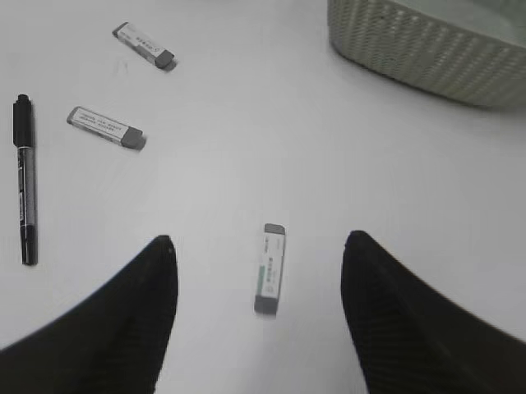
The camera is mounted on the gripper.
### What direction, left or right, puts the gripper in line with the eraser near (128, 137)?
left

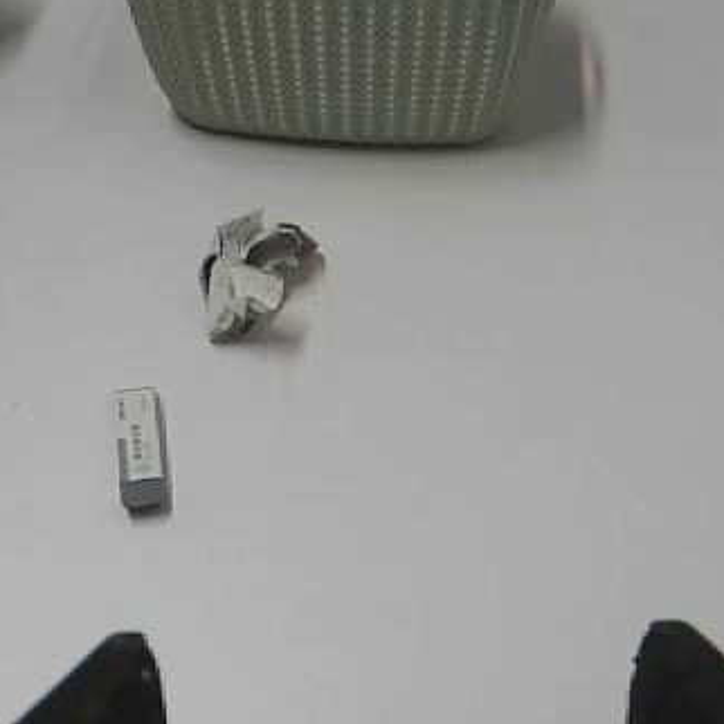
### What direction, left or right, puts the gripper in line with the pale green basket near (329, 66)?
left

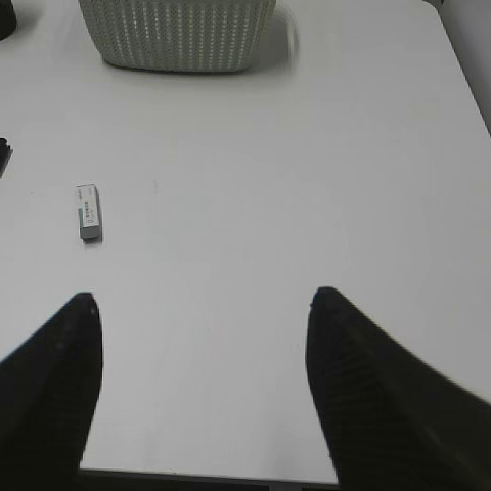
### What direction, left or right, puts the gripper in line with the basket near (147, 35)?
left

